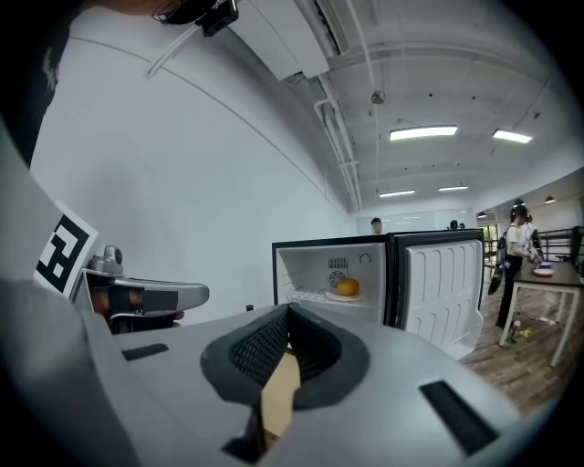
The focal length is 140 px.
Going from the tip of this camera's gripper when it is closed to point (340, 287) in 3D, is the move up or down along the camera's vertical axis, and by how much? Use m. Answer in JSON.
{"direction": "down", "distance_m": 0.149}

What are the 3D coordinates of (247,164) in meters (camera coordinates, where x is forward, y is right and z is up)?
(0.799, -0.284, 0.437)

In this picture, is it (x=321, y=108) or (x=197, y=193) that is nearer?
(x=197, y=193)

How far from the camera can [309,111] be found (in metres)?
1.835

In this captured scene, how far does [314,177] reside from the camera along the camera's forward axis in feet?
6.020

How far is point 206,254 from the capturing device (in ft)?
1.801

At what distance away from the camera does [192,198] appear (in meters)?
0.509

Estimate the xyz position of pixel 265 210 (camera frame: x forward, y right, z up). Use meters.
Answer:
(0.925, -0.182, 0.158)

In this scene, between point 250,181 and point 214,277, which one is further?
point 250,181

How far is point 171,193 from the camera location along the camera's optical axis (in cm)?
42.7

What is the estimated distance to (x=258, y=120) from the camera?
2.911 feet

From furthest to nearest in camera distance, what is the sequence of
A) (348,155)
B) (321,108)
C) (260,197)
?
(348,155) > (321,108) > (260,197)

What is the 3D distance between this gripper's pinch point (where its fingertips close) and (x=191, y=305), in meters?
0.093

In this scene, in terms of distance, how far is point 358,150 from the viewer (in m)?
2.683

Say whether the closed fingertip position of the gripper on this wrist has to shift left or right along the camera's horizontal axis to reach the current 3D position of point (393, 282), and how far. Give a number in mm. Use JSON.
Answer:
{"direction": "right", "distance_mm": 244}

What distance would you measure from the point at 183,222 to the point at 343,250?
0.679m

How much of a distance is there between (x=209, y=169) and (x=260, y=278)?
67.4 cm

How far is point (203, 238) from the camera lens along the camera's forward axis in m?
0.546

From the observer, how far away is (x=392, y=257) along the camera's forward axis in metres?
0.276

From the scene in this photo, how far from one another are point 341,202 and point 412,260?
3.331 m

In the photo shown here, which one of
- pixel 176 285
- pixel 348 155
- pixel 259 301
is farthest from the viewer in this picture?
pixel 348 155

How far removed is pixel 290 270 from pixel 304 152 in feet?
5.162

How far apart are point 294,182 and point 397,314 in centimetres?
130.4

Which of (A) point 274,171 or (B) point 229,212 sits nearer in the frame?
(B) point 229,212

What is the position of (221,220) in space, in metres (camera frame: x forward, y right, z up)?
(0.628, -0.348, 0.064)

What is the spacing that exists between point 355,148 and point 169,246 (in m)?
3.485

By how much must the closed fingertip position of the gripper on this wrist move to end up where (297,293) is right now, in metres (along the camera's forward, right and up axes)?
(0.446, 0.030, -0.200)
